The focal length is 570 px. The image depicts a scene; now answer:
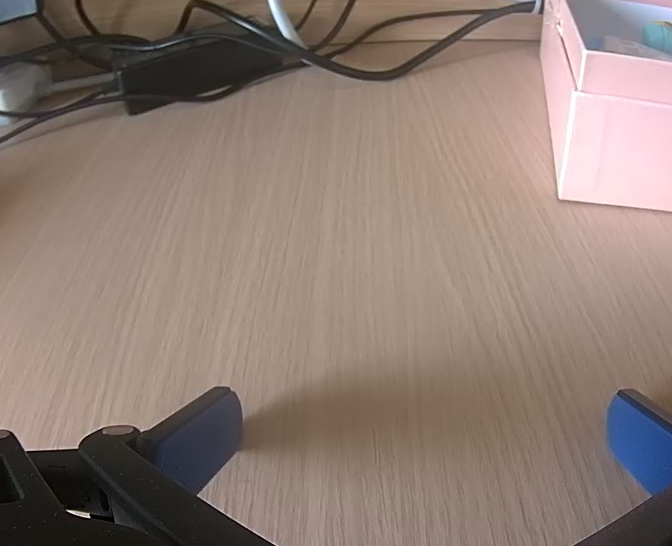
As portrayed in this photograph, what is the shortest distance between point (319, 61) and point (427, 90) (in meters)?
0.07

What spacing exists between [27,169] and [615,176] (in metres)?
0.31

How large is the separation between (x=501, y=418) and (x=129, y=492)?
0.342 feet

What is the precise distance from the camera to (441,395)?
0.515ft

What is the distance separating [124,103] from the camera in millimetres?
329

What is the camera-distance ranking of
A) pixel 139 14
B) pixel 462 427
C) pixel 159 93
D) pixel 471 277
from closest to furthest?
1. pixel 462 427
2. pixel 471 277
3. pixel 159 93
4. pixel 139 14

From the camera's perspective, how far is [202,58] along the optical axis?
1.089 feet

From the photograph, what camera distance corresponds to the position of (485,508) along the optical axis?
128 mm

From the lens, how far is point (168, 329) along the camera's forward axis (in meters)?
0.19

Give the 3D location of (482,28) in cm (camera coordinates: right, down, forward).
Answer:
(10.3, -18.1, 38.3)

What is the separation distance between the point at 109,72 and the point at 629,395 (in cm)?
40.4

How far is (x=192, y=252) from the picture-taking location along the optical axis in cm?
21.9

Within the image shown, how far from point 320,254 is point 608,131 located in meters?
0.12

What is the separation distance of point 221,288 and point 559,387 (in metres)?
0.12

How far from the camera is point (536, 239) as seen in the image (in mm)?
206

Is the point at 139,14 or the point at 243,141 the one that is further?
the point at 139,14

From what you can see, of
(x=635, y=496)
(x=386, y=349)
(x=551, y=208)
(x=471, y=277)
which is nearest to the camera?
(x=635, y=496)

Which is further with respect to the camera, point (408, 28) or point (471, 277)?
point (408, 28)

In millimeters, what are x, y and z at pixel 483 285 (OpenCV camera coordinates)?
(50, 4, 191)

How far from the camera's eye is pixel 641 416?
10.9 cm

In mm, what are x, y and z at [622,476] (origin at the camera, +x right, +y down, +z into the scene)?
(73, 54, 128)

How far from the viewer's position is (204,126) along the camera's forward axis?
310mm
